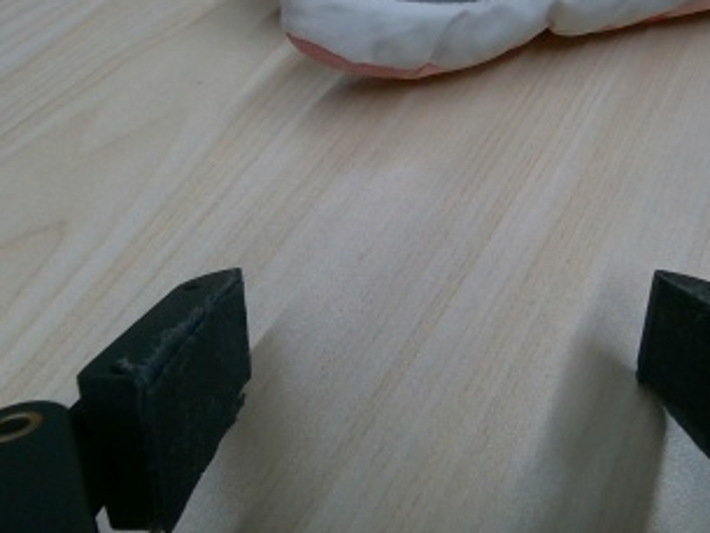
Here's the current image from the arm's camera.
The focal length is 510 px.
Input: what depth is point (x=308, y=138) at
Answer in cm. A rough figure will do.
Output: 13
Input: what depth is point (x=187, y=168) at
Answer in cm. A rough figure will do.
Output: 13
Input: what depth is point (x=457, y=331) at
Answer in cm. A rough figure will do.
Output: 11
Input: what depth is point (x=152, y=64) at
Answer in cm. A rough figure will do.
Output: 15
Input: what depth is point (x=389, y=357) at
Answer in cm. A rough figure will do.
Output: 10
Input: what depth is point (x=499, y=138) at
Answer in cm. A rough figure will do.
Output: 13
